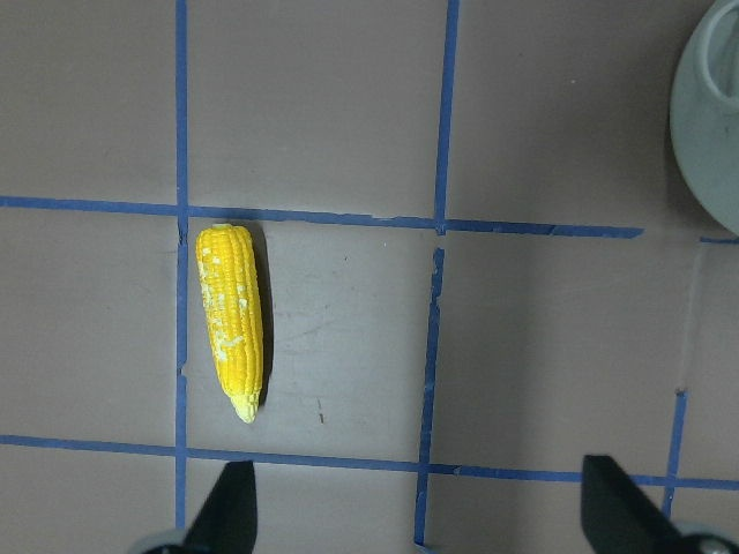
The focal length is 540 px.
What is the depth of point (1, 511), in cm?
54.4
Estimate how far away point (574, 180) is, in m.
0.48
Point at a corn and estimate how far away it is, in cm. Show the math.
Location: (224, 251)
Edges: (220, 225), (249, 422)
Span in the image = √((249 − 220)² + (422 − 225)²) = 199 px
Actual span ≈ 18.0 cm
Distance = focal length × actual span / span in the image = 540 × 18.0 / 199 = 48.8 cm
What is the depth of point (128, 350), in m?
0.51
